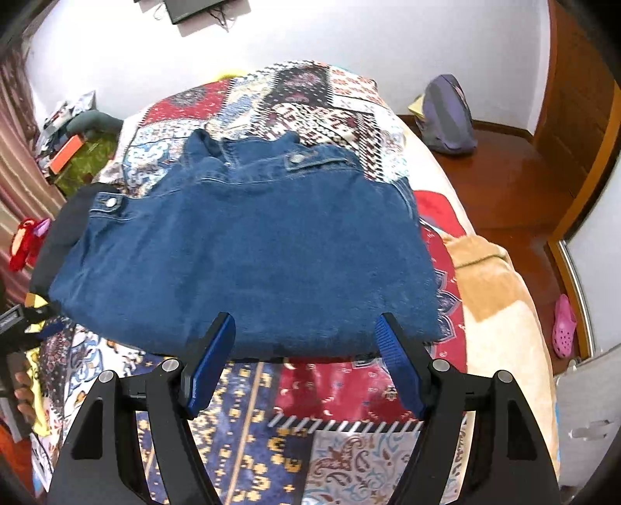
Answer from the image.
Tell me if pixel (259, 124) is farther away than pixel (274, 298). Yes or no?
Yes.

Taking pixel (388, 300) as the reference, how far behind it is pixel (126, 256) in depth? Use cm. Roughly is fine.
Approx. 6cm.

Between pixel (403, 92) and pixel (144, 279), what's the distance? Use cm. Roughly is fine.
Approx. 149cm.

